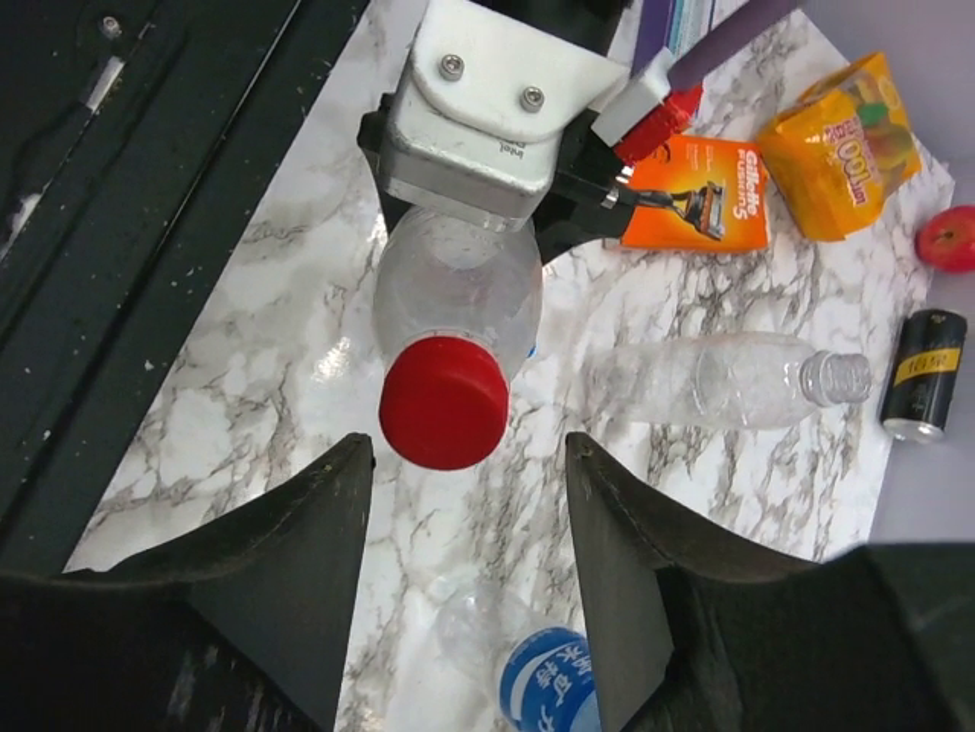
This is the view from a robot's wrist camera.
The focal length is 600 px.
- fingertip-to-red cap distance (meters): 0.017
